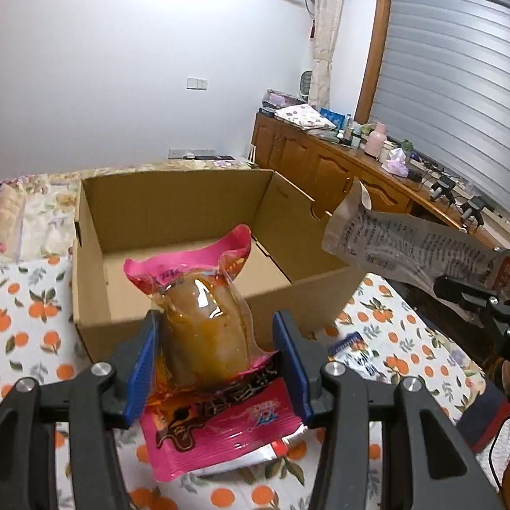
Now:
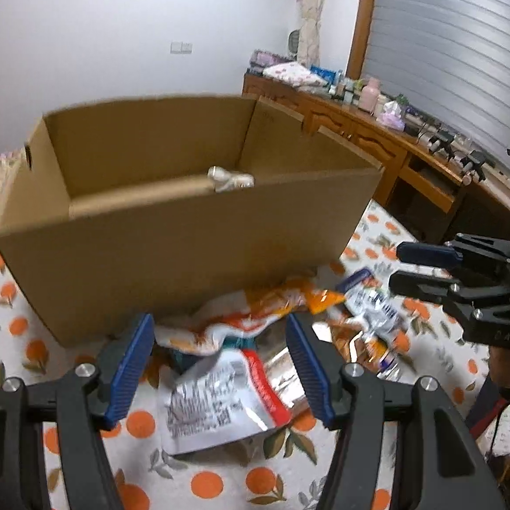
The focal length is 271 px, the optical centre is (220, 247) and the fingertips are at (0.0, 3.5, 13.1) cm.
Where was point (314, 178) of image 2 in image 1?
[313, 278]
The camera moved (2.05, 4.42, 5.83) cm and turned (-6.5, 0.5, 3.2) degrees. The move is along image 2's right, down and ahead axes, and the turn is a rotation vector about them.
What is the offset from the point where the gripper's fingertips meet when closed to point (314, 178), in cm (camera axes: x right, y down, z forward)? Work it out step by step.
Match in image 1: (313, 278)
Lens distortion: too large to triangulate
Depth ≈ 17.4 cm
Right of the camera ≈ 6.5 cm
Down from the camera ≈ -4.7 cm
Offset = (right, down, depth) − fingertips = (6.5, -4.7, 17.4) − (0.0, 3.5, 13.1) = (6.5, -8.2, 4.3) cm
Would closing now pinch that exact spot? no
